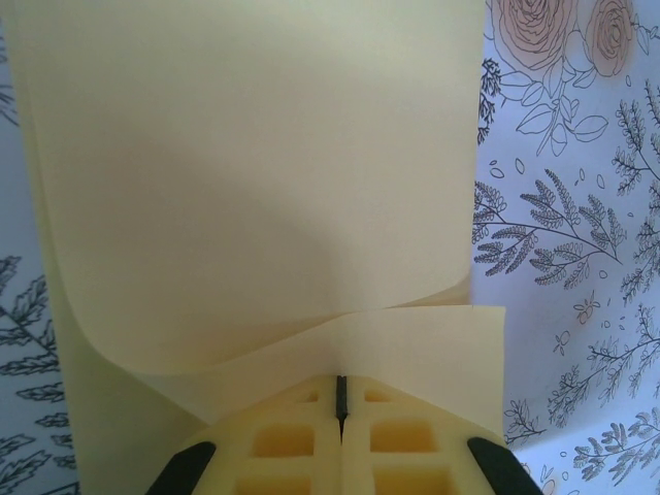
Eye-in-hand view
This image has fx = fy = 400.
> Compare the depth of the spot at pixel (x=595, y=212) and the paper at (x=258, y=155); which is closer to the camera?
In the comparison between the spot at pixel (x=595, y=212) and the paper at (x=258, y=155), the closer to the camera is the paper at (x=258, y=155).
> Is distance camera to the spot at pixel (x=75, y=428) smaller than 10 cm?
yep
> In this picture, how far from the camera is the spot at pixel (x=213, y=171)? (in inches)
Measured from the camera, the spot at pixel (x=213, y=171) is 2.9 in away.
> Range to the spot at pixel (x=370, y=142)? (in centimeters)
The spot at pixel (x=370, y=142) appears at a camera distance of 8.9 cm.
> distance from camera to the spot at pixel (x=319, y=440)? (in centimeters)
Looking through the camera, the spot at pixel (x=319, y=440) is about 6.4 cm away.
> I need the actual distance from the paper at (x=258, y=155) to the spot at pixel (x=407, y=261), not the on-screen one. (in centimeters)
distance from the paper at (x=258, y=155) to the spot at pixel (x=407, y=261) is roughly 4.6 cm
